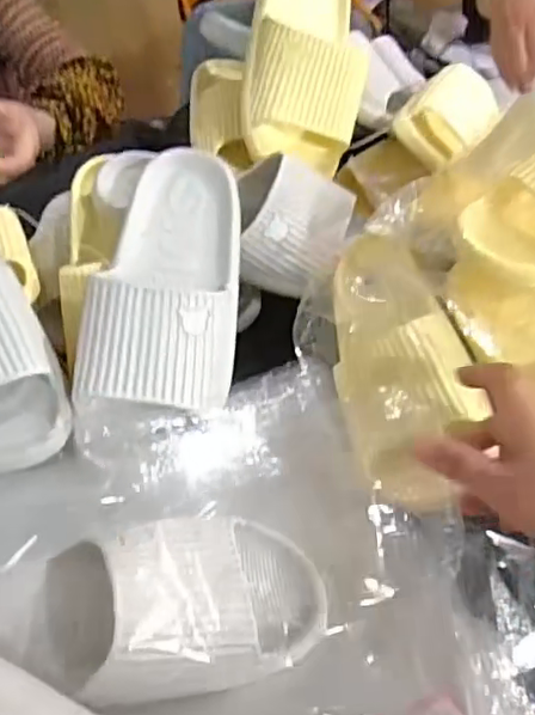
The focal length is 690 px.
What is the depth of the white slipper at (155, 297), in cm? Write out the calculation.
Edge pixels: (165, 150), (150, 408)
True span parallel to the image plane ≈ 19.8 cm
Apparent span = sqrt((165 - 150)^2 + (408 - 150)^2) = 258 px
Distance from the camera = focal length * true span / apparent span = 690 * 19.8 / 258 = 53.0 cm
